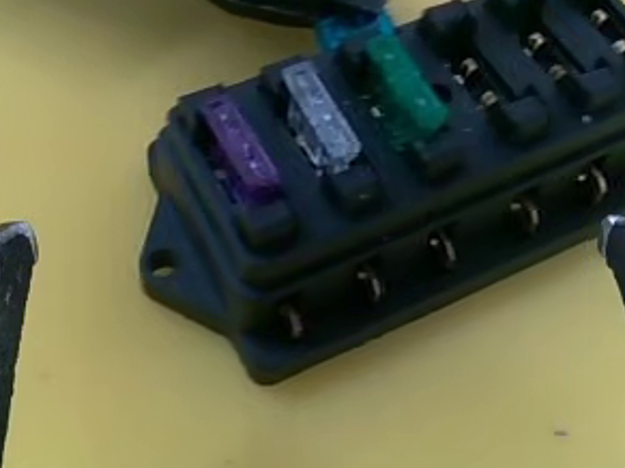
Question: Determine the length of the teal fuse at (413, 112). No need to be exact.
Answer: 2 cm

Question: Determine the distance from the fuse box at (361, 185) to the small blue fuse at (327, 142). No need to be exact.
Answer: 1 cm

